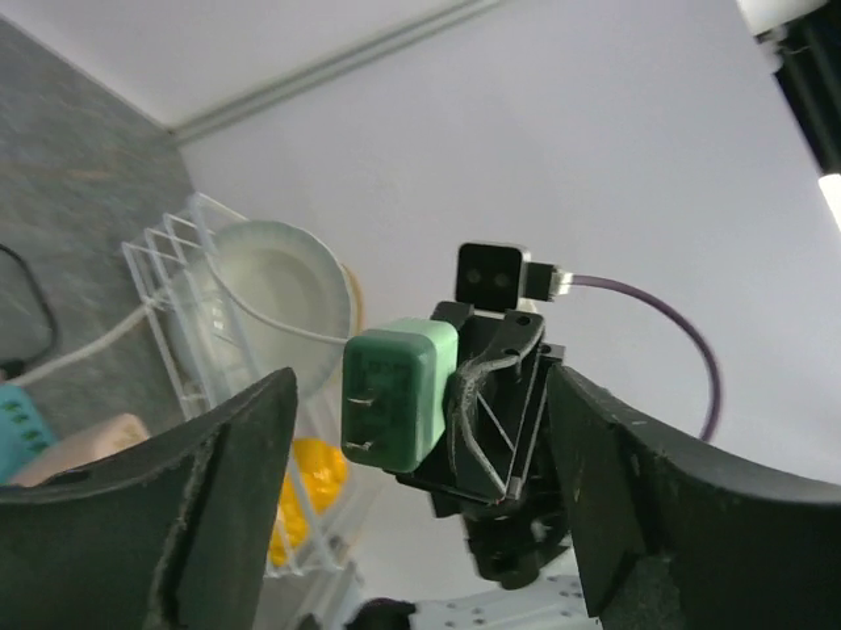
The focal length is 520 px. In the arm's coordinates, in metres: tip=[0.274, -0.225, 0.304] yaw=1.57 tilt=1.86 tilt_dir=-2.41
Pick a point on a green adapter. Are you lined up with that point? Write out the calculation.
Green adapter: pixel (398, 364)
Going straight down, the gripper lands at: (417, 383)
Gap right in the image ≈ -0.006 m
Gap up in the image ≈ 0.003 m
Image right, in the arm's axes = (cos(yaw), sin(yaw)) = (cos(1.57), sin(1.57)) = (0.001, 1.000)
Image up, in the arm's axes = (-sin(yaw), cos(yaw)) = (-1.000, 0.001)
Move = gap right · image right + gap up · image up = -0.006 · (0.001, 1.000) + 0.003 · (-1.000, 0.001) = (-0.003, -0.006) m
Goal = tip + move = (0.274, -0.225) + (-0.003, -0.006) = (0.271, -0.231) m
Distance to move = √((-0.003)² + (-0.006)²) = 0.007 m
Lined up (within 0.02 m)? 0.007 < 0.02, so yes
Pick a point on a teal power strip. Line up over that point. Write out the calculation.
Teal power strip: pixel (24, 433)
Going straight down, the gripper lands at: (417, 383)
Gap right in the image ≈ -0.039 m
Gap up in the image ≈ 0.164 m, ignoring height (the point only appears below the landing spot because of the viewpoint)
Image right, in the arm's axes = (cos(yaw), sin(yaw)) = (cos(1.57), sin(1.57)) = (0.001, 1.000)
Image up, in the arm's axes = (-sin(yaw), cos(yaw)) = (-1.000, 0.001)
Move = gap right · image right + gap up · image up = -0.039 · (0.001, 1.000) + 0.164 · (-1.000, 0.001) = (-0.164, -0.039) m
Goal = tip + move = (0.274, -0.225) + (-0.164, -0.039) = (0.110, -0.264) m
Distance to move = √((-0.164)² + (-0.039)²) = 0.169 m
Already lined up (within 0.02 m)? 0.169 ≥ 0.02, so no
